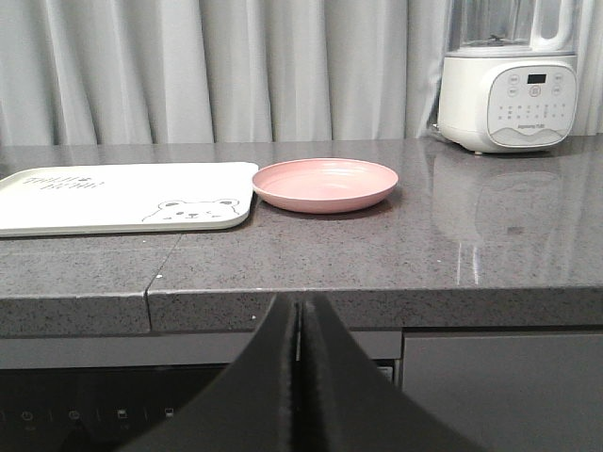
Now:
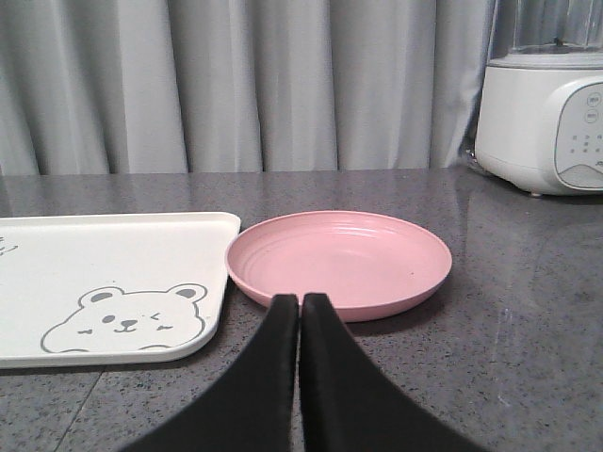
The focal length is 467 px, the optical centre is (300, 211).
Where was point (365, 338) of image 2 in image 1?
[338, 220]
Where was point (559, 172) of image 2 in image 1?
[490, 133]
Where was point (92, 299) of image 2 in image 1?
[166, 205]
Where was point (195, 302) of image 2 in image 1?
[232, 206]
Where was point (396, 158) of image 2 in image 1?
[378, 131]
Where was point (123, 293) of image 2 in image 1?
[185, 203]
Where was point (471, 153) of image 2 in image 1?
[436, 125]
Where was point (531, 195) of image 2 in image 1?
[475, 153]
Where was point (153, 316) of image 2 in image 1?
[207, 212]
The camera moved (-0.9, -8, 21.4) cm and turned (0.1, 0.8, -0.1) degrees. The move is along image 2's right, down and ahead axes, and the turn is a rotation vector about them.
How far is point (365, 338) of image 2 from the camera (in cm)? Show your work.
Match in image 1: (338, 220)
Lens distortion: small
With the camera's turn undone = (338, 220) rotated by (-0.1, -0.8, 0.1) degrees = (331, 221)
Disparity in y = 221 − 338 = -117 px
Pixels from centre = 221 − 211 = 10 px
Depth = (focal length × move down − pixels from centre × move ahead) ÷ disparity = (467 × (-8) − 10 × 21.4) ÷ (-117) = (-3736 − 214) ÷ (-117) = -3950 ÷ (-117) = 33.8 cm
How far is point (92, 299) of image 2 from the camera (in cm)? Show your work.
Match in image 1: (166, 205)
Lens distortion: small
With the camera's turn undone = (166, 205) rotated by (-0.1, -0.8, 0.1) degrees = (159, 206)
Disparity in y = 206 − 299 = -93 px
Pixels from centre = 206 − 211 = -5 px
Depth = (focal length × move down − pixels from centre × move ahead) ÷ disparity = (467 × (-8) − (-5) × 21.4) ÷ (-93) = (-3736 − (-107)) ÷ (-93) = -3629 ÷ (-93) = 39.0 cm
